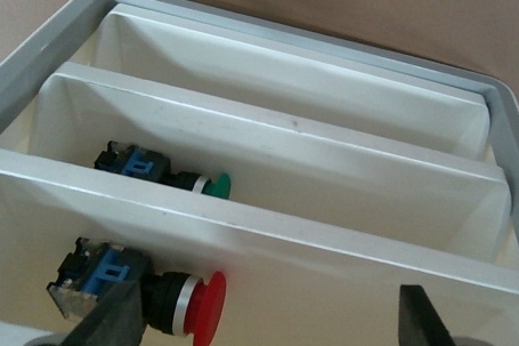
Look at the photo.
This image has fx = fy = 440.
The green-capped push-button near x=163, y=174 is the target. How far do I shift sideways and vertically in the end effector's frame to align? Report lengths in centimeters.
7.0 centimeters to the left / 3.4 centimeters up.

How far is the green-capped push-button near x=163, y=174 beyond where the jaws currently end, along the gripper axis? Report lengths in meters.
0.101 meters.

